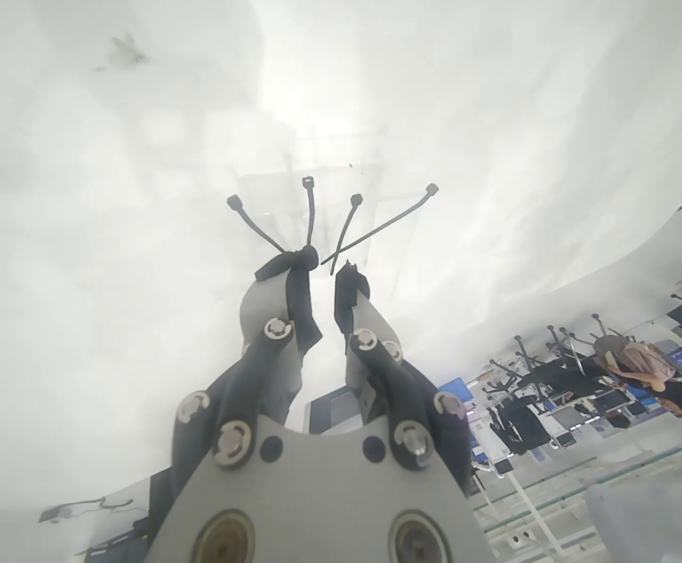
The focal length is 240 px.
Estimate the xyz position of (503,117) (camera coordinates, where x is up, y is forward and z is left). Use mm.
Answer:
(104, 153, -113)

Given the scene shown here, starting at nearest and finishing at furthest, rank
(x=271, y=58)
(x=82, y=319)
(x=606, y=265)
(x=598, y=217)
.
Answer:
(x=271, y=58) → (x=82, y=319) → (x=598, y=217) → (x=606, y=265)

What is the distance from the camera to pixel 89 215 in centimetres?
12.4

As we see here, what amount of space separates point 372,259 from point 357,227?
3.9 cm

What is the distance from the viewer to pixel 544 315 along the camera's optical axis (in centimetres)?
254.1

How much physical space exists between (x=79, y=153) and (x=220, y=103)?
0.067 metres

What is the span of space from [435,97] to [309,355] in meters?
0.261

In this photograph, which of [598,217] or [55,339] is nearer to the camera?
[55,339]

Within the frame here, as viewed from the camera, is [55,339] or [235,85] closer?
[235,85]

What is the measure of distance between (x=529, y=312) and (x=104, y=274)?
3091 millimetres

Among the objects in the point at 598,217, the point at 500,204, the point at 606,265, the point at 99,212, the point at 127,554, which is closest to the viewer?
the point at 99,212

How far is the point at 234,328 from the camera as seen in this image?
0.702 ft

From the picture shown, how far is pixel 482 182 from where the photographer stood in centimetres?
18.5

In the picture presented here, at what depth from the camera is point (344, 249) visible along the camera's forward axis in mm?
183

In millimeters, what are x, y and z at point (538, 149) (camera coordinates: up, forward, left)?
(98, 178, -158)

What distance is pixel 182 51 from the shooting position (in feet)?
0.313

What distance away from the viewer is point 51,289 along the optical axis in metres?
0.144

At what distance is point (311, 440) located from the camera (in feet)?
0.227

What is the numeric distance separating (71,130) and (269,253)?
0.353 ft

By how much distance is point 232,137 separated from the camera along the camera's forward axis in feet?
0.391

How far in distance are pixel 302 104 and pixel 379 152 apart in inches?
2.05

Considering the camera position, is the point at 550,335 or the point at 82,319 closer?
the point at 82,319

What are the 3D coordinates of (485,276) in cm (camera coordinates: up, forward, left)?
(0.3, 28.3, -18.7)
